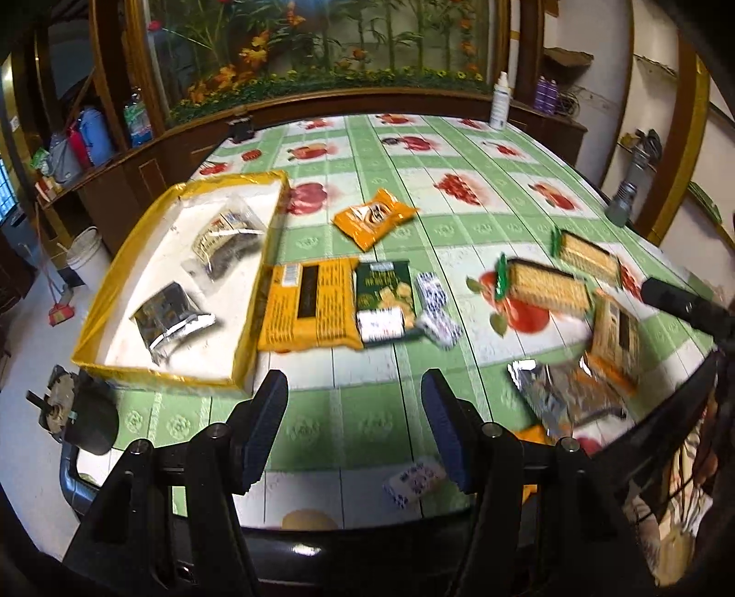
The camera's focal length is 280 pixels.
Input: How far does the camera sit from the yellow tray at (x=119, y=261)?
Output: about 0.237 m
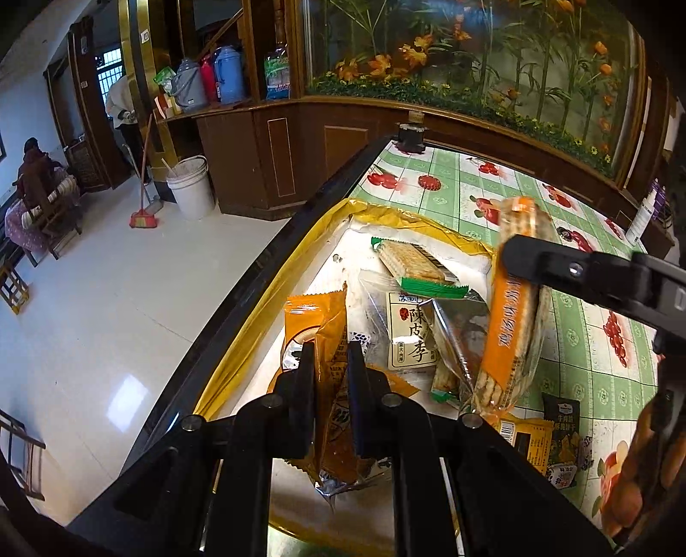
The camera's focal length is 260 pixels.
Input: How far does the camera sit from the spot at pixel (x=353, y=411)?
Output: about 0.074 m
